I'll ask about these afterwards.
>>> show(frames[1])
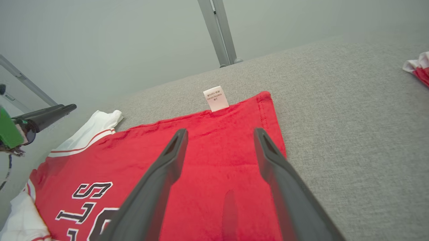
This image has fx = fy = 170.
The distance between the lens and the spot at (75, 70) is 0.71 metres.
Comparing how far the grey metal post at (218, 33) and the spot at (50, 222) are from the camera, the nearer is the spot at (50, 222).
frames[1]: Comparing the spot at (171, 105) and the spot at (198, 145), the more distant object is the spot at (171, 105).
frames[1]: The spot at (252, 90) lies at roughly 0.26 metres from the camera.
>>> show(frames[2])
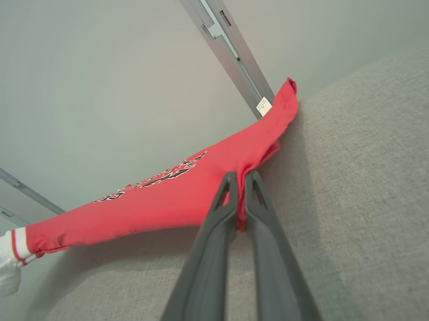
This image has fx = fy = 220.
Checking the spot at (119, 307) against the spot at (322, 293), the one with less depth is the spot at (322, 293).
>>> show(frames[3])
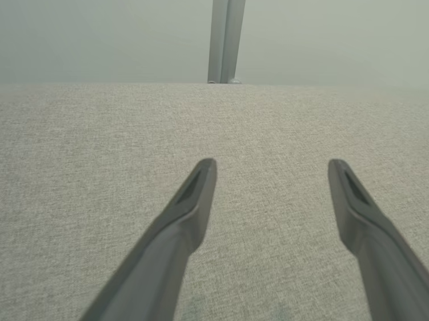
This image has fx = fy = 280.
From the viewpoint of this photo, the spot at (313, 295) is 0.16 metres away.
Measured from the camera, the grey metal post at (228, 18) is 0.59 metres away.
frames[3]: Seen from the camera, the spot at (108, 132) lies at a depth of 0.25 metres.
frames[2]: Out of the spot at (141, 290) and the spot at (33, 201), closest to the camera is the spot at (141, 290).
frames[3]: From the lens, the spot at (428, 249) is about 0.18 metres away.
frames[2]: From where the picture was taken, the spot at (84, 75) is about 0.55 metres away.
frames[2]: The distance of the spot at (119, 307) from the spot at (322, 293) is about 0.17 metres.
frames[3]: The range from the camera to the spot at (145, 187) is 0.21 metres.
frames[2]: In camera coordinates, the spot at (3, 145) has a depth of 0.76 metres.
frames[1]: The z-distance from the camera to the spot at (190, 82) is 0.36 metres.
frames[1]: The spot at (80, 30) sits 0.57 metres from the camera.
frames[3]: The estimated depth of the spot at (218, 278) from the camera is 0.16 metres.
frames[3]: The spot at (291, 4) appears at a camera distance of 0.58 metres.
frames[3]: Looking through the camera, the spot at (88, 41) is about 0.55 metres away.
